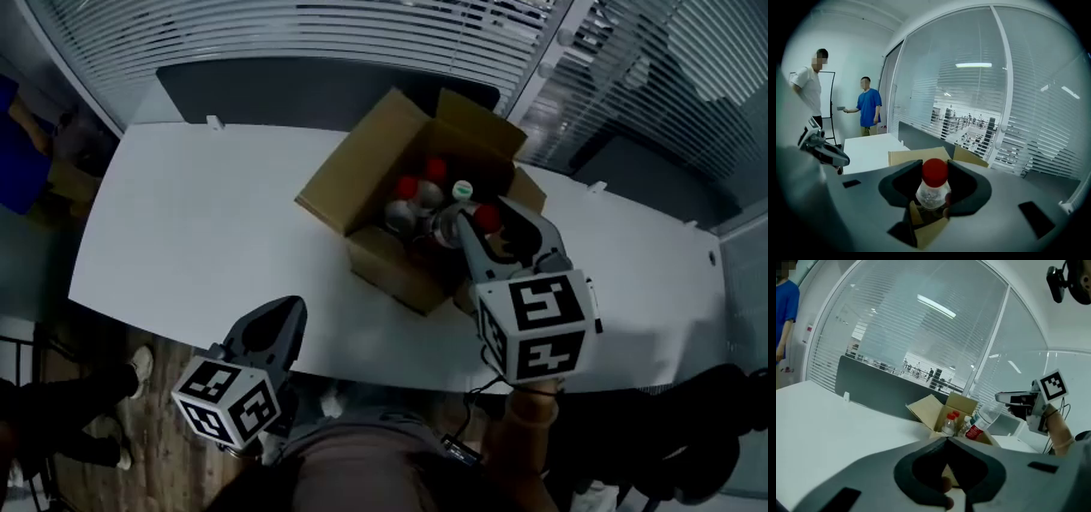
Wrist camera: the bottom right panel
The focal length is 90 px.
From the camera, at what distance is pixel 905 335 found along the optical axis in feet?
1.765

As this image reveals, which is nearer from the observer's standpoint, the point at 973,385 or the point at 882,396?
the point at 882,396

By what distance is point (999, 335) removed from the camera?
611mm

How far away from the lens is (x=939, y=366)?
2.000 feet

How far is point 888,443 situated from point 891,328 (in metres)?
0.631

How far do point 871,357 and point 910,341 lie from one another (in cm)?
26.7

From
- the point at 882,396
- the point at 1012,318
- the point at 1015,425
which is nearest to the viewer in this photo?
the point at 882,396

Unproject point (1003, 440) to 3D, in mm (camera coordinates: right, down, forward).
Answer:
(763, 608, 744)

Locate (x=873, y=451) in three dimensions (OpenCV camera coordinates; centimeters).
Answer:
(-23.8, 24.4, 27.7)

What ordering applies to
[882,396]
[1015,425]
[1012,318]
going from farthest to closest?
[1015,425], [1012,318], [882,396]

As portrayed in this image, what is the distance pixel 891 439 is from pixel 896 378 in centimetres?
31.7

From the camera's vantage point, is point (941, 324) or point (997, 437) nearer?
point (941, 324)

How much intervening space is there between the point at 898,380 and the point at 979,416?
0.452 meters

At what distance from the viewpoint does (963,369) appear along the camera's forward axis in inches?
25.24

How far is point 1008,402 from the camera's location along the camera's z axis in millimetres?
195

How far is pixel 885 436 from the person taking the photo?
0.380 meters

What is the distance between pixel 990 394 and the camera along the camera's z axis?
0.699m

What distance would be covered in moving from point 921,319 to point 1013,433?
67.22 inches

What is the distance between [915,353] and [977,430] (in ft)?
1.766

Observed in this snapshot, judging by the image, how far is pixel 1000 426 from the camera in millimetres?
796

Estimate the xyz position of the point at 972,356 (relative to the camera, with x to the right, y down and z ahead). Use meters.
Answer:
(0.285, -0.224, 0.629)

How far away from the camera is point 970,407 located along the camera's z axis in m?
0.483

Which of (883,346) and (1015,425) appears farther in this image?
(1015,425)
